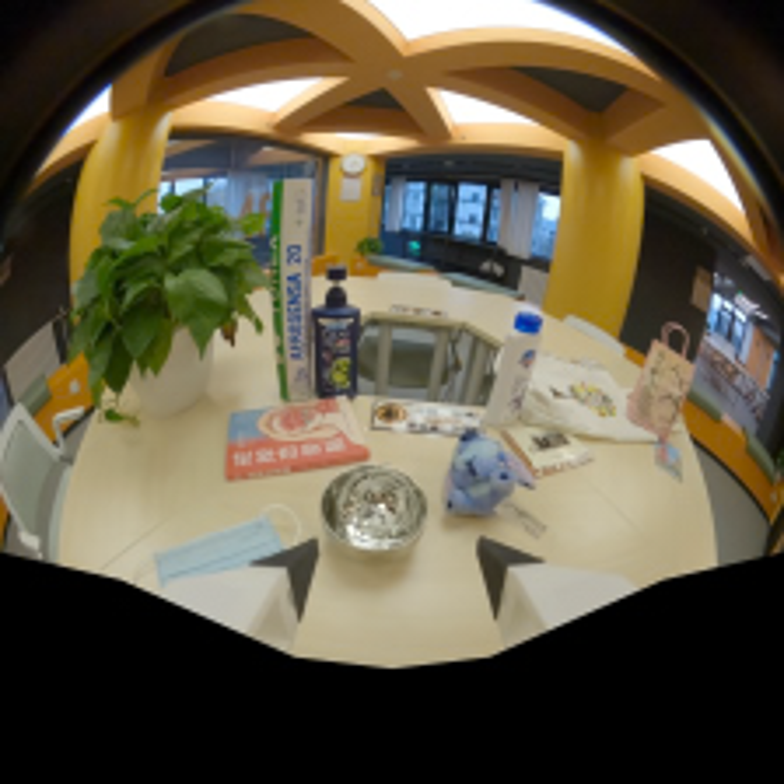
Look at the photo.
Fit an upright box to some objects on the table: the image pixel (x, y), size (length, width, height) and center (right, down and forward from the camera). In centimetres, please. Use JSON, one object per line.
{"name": "silver metal bowl", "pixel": [372, 509], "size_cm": [10.8, 9.9, 6.2], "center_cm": [-2.0, 14.1, 31.6]}
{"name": "blue plush toy", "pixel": [481, 474], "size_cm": [10.2, 9.9, 8.0], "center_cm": [10.8, 11.2, 36.6]}
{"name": "red book", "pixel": [278, 439], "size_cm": [21.2, 14.6, 1.5], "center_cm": [-15.4, 6.8, 45.5]}

